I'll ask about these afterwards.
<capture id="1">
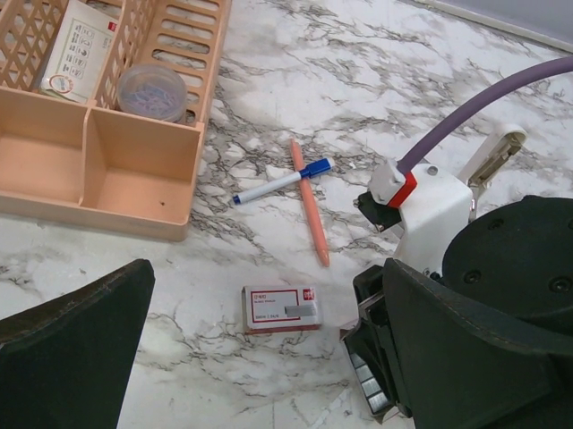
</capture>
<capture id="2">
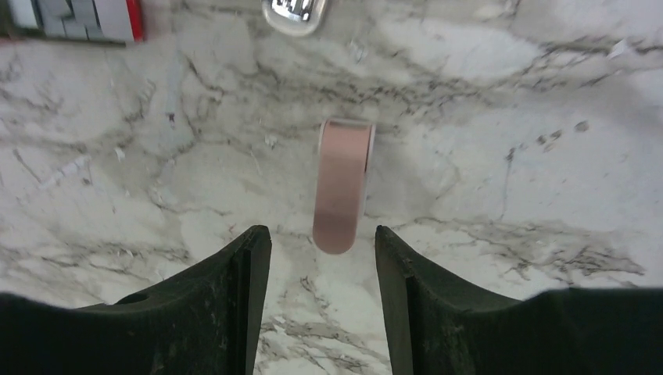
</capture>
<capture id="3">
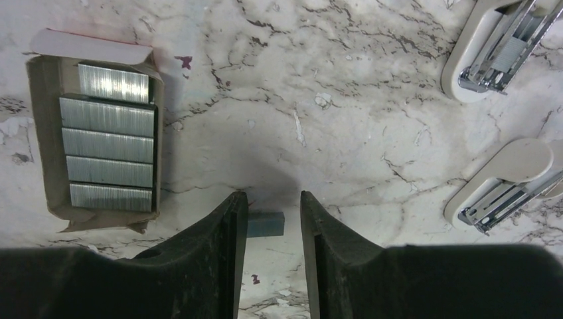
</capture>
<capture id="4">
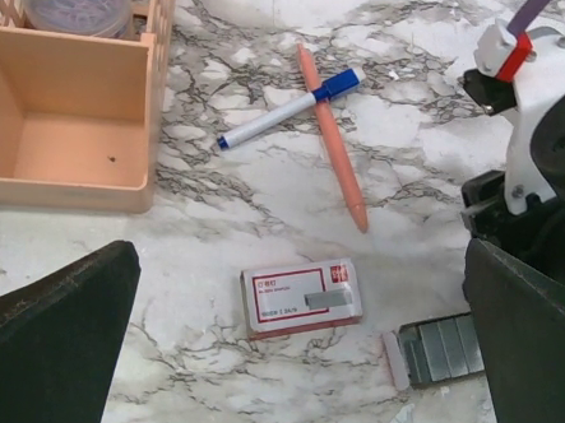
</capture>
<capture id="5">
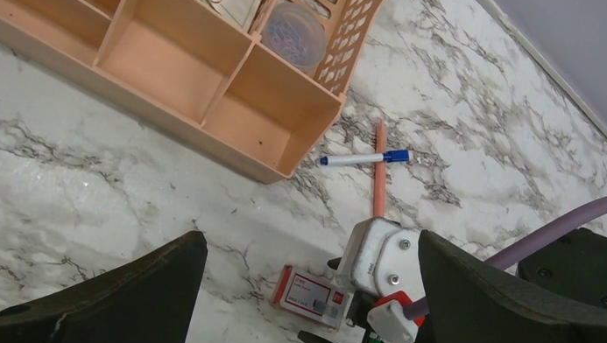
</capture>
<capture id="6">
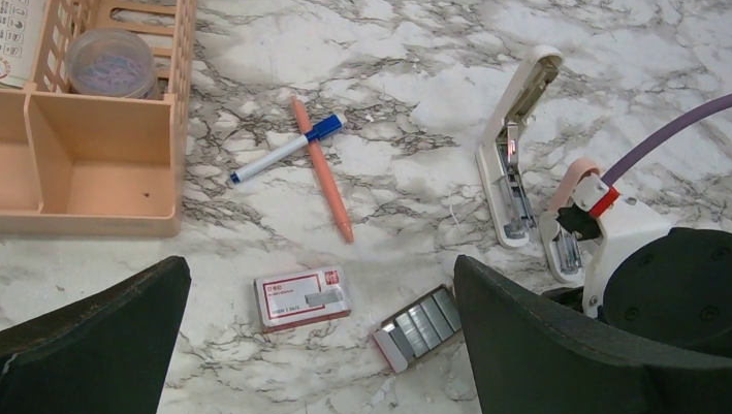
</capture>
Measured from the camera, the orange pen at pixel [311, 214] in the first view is 38.8 cm away.
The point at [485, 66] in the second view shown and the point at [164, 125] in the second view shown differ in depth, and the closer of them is the point at [485, 66] in the second view shown.
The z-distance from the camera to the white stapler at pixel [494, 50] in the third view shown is 12.0 cm.
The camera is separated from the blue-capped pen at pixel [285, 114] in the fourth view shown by 36.8 cm.
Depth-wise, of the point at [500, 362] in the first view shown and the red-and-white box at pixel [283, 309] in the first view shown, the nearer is the point at [500, 362] in the first view shown.
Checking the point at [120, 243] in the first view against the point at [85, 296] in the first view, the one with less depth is the point at [85, 296] in the first view.
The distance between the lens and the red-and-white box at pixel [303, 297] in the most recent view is 33.1 cm.
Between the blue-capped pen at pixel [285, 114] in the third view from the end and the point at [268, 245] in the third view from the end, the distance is 8.9 cm.
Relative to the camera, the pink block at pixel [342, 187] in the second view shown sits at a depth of 16.3 cm.
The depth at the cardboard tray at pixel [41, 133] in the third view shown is 11.0 cm.
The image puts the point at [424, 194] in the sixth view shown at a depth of 41.2 cm.
